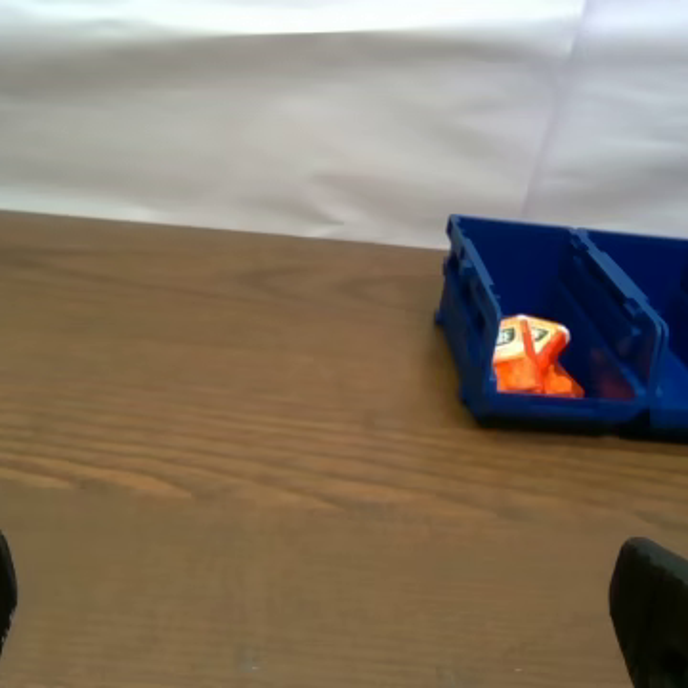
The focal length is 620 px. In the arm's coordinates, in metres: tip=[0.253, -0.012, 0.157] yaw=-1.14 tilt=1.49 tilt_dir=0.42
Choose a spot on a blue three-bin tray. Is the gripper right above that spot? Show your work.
Blue three-bin tray: pixel (471, 333)
Going straight down, the gripper lands: below the picture
Error right in the picture ≈ 0.103 m
Error up in the picture ≈ 0.286 m
Picture right, in the arm's axes = (cos(yaw), sin(yaw)) = (cos(-1.14), sin(-1.14)) = (0.418, -0.909)
Picture up, in the arm's axes = (-sin(yaw), cos(yaw)) = (0.909, 0.418)
Move = error right × picture right + error up × picture up = 0.103 × (0.418, -0.909) + 0.286 × (0.909, 0.418) = (0.303, 0.026) m
Target = tip + move = (0.253, -0.012) + (0.303, 0.026) = (0.556, 0.014) m
Length of the move = √(0.303² + 0.026²) = 0.304 m
Lined up (within 0.02 m)? 0.304 ≥ 0.02, so no
